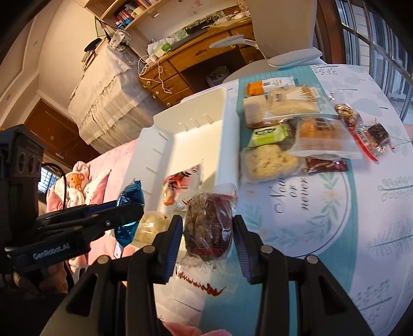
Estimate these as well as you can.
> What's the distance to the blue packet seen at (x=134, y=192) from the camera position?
The depth of the blue packet seen at (x=134, y=192) is 14 cm.
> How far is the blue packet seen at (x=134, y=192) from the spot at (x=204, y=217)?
The Euclidean distance from the blue packet seen at (x=134, y=192) to the spot at (x=204, y=217) measures 8 cm.
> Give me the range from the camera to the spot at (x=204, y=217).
From where the picture was taken, the spot at (x=204, y=217) is about 10 cm away.
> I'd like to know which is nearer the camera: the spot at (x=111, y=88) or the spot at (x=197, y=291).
Of the spot at (x=111, y=88) and the spot at (x=197, y=291), the one in front from the camera's view is the spot at (x=197, y=291).
